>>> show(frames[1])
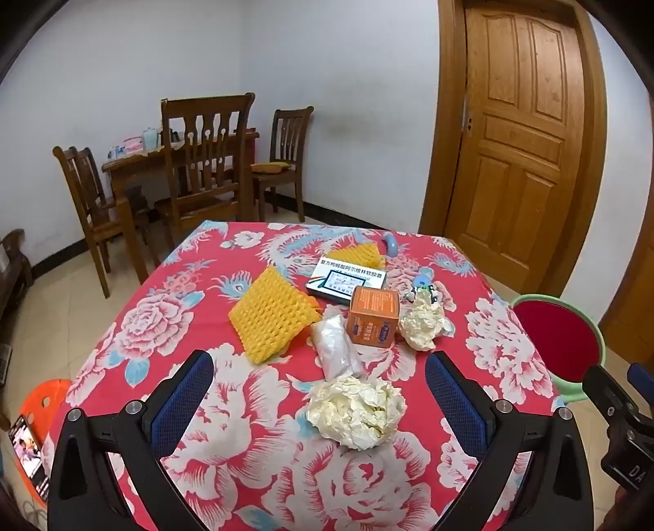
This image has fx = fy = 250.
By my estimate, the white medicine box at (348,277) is 309 mm from the camera.
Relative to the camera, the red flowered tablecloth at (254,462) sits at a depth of 150 mm.
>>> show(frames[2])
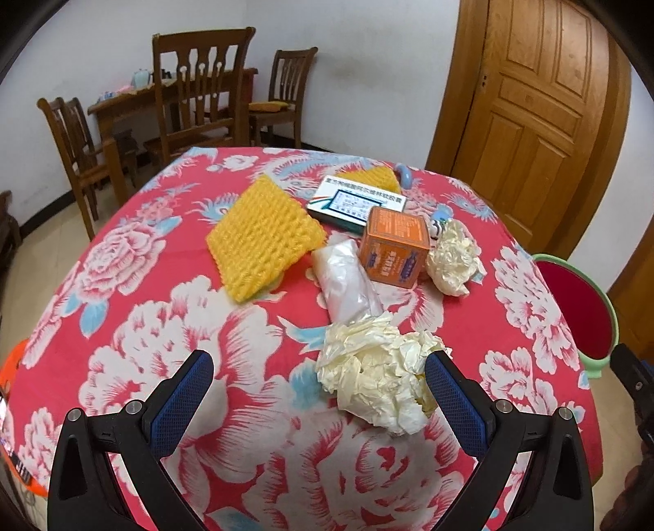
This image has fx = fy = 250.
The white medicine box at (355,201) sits 238 mm from the camera.
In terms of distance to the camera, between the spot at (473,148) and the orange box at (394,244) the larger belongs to the spot at (473,148).
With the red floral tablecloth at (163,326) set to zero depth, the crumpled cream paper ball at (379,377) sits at -48 mm.
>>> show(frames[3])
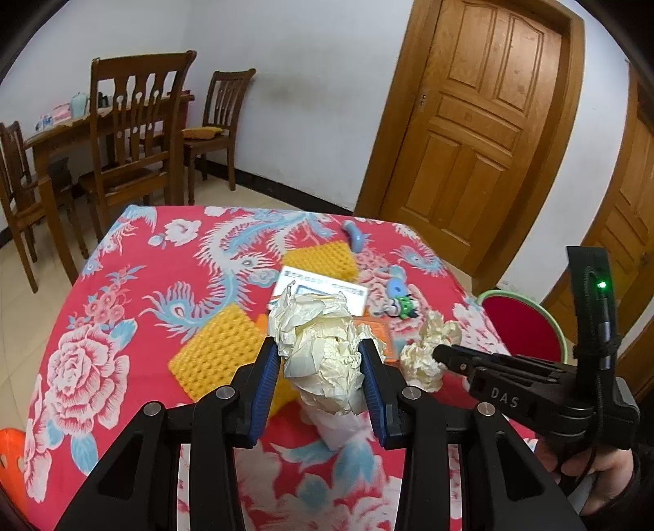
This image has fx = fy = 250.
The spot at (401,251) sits 407 mm from the camera.
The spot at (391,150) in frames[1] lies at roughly 1364 mm from the camera.
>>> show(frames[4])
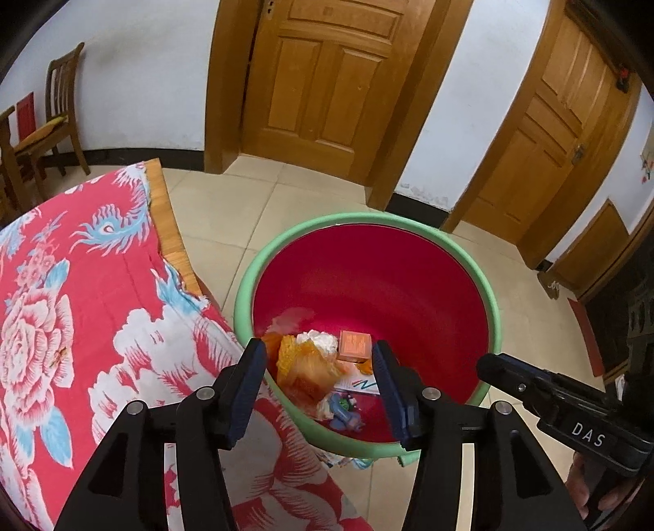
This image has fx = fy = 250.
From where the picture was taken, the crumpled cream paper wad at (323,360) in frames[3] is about 103 mm away.
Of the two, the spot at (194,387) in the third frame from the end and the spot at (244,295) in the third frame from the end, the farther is the spot at (244,295) in the third frame from the end.
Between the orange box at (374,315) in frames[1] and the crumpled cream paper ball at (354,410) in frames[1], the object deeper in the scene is the orange box.
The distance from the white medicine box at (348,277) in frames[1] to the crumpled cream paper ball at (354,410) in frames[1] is 180 mm.
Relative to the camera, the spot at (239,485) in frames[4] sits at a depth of 89 mm.
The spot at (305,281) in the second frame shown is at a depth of 196 mm.
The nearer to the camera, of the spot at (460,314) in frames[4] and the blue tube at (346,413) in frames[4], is the spot at (460,314) in frames[4].
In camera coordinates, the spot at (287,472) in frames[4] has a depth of 99 mm.
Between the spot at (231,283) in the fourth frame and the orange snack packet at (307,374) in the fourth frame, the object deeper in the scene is the spot at (231,283) in the fourth frame.
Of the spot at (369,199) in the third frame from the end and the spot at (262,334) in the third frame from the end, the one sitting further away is the spot at (369,199) in the third frame from the end.
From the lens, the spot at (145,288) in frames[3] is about 235 mm away.
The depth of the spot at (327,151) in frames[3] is 1385 mm.
